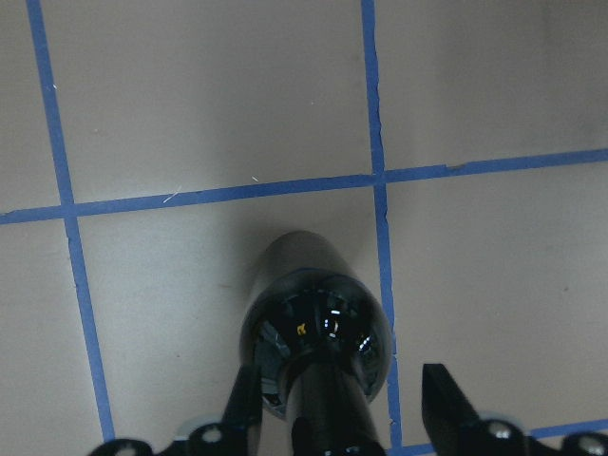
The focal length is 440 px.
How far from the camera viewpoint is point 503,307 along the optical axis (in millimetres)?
369

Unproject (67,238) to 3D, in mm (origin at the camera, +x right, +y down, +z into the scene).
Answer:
(-186, 7, 342)

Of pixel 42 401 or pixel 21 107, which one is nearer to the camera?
pixel 21 107

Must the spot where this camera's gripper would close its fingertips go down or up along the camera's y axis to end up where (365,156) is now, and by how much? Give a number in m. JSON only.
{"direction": "up", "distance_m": 0.115}

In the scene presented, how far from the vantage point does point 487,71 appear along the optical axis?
340 mm

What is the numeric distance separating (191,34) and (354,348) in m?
0.264

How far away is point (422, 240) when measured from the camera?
0.357 metres

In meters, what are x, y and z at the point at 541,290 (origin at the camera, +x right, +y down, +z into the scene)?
(0.197, 0.051, 0.369)

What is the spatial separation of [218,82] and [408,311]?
0.235 meters

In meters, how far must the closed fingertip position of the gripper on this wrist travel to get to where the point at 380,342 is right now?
0.036

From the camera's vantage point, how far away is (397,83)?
0.338m

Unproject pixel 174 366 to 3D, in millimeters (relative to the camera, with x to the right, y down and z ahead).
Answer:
(-109, 112, 362)

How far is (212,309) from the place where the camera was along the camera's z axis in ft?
1.169

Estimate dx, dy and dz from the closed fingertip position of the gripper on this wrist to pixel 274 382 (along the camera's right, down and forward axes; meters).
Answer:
(-0.026, 0.008, 0.028)

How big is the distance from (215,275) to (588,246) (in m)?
0.308

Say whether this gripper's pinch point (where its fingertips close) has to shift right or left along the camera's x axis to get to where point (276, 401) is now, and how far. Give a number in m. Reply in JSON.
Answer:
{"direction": "left", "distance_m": 0.025}

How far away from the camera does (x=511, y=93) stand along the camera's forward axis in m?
0.343

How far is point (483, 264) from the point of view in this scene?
1.190 feet

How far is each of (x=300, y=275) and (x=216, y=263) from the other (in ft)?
0.526

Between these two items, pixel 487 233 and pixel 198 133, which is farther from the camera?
pixel 487 233

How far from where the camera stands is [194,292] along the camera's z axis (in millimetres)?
353

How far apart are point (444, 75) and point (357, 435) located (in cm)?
29.4

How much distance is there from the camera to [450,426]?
124 millimetres

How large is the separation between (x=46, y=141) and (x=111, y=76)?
0.229 ft

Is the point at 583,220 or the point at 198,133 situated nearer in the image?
the point at 198,133
